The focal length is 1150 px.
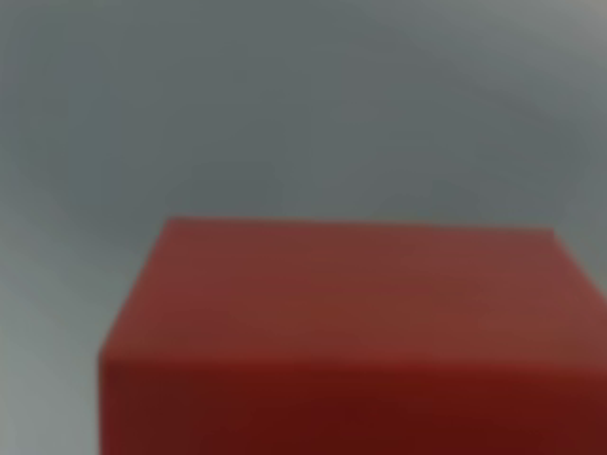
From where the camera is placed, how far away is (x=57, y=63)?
0.186m

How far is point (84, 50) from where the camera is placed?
185 millimetres

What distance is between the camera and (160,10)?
0.182 metres

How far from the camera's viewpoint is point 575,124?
0.183 metres

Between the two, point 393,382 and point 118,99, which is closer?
point 393,382

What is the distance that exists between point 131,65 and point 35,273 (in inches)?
1.61

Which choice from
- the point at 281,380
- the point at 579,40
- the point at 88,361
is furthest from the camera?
the point at 88,361

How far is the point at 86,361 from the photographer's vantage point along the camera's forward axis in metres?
0.204

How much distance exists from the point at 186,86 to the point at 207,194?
0.018m

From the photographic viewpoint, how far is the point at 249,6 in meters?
0.181

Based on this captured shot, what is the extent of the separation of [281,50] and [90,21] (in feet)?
0.099

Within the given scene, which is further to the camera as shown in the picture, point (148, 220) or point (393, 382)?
point (148, 220)

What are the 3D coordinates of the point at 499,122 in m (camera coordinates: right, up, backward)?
(0.031, 0.017, -0.184)

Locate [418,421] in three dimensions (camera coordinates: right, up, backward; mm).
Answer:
(8, -14, -81)

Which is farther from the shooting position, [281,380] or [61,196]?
[61,196]

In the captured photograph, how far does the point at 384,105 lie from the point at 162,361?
4.41 inches

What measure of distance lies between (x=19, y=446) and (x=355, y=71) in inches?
3.66

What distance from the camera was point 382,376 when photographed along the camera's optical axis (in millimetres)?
80

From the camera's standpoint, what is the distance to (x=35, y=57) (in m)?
0.186

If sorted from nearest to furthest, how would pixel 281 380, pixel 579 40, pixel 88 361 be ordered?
1. pixel 281 380
2. pixel 579 40
3. pixel 88 361

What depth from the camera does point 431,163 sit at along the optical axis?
0.187 m

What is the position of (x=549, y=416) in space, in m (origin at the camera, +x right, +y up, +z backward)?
(0.018, -0.013, -0.081)

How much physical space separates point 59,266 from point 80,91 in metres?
0.031
